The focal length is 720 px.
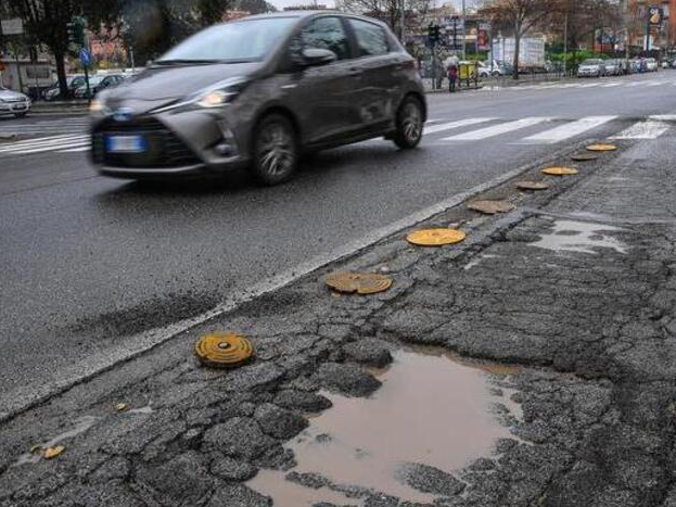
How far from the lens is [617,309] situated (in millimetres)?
3340

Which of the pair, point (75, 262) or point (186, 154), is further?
point (186, 154)

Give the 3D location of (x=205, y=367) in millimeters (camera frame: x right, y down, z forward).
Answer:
(-518, 446, 2832)

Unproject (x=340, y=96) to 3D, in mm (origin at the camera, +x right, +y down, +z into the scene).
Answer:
(24, -1669, 7585)

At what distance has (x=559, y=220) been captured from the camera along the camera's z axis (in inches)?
204

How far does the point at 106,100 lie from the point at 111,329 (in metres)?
3.95

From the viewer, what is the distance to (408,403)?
254 centimetres

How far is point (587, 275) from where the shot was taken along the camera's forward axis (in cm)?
387

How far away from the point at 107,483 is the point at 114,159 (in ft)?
16.7

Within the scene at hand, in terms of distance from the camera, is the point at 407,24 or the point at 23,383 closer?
the point at 23,383

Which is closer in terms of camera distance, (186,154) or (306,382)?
(306,382)

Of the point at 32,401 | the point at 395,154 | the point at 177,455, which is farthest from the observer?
the point at 395,154

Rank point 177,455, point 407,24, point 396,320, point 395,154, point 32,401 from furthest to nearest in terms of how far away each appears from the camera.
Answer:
point 407,24 > point 395,154 > point 396,320 > point 32,401 > point 177,455

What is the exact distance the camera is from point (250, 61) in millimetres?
6802

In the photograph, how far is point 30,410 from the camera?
255 cm

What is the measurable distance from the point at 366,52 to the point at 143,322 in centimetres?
553

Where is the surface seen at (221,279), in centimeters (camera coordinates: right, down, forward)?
(-65, 15, 405)

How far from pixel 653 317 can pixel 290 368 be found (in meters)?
1.70

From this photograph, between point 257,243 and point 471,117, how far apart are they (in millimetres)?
11585

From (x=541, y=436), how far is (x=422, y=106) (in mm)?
7612

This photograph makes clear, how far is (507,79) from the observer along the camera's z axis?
58.2m

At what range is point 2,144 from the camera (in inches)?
631

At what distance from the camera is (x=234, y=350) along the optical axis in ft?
9.60
